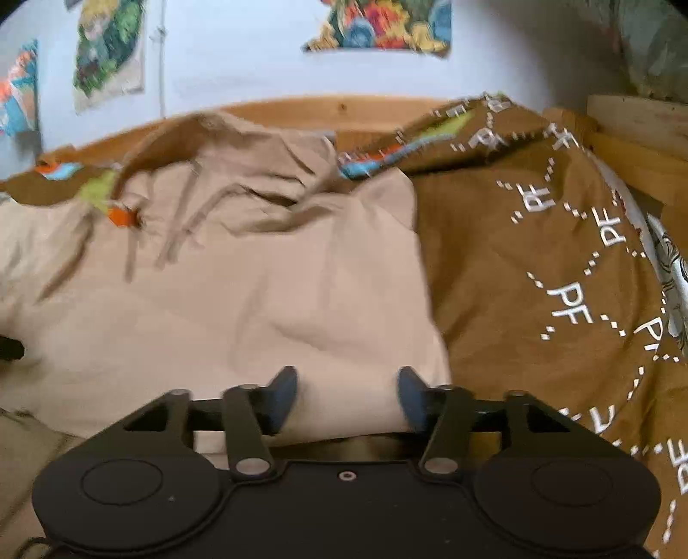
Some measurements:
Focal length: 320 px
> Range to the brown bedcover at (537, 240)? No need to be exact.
Estimated at 21 cm.
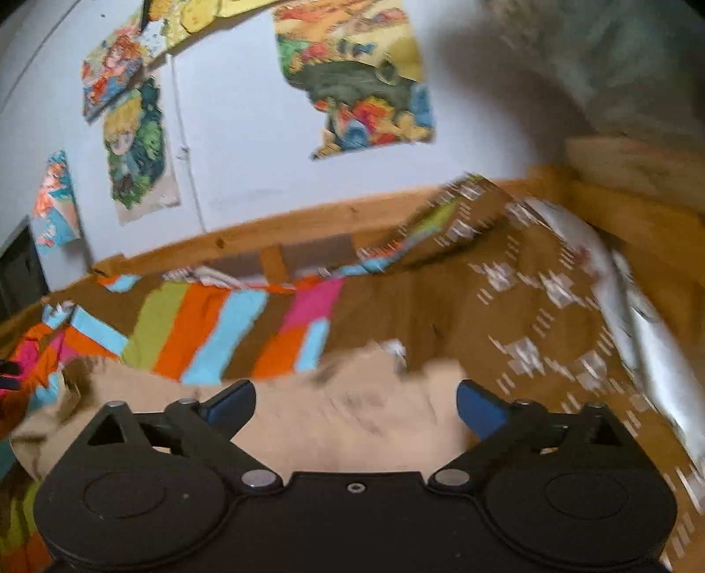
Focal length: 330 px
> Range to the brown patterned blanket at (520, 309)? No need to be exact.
Estimated at 29 cm.
